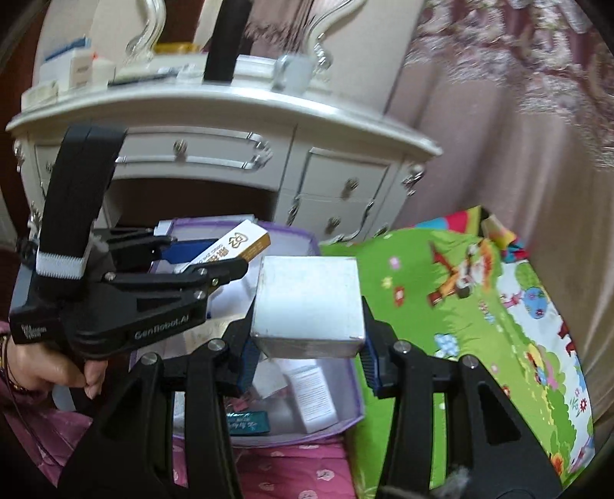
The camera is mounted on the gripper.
- play mat visible: yes
- storage box in frame: yes
- white carton in frame: yes
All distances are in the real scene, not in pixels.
- d(the point at [241, 116], the point at [208, 190]): 10.0 in
- teal pack visible: yes
- distant one of the point at [464, 230], the point at [165, 193]: the point at [165, 193]
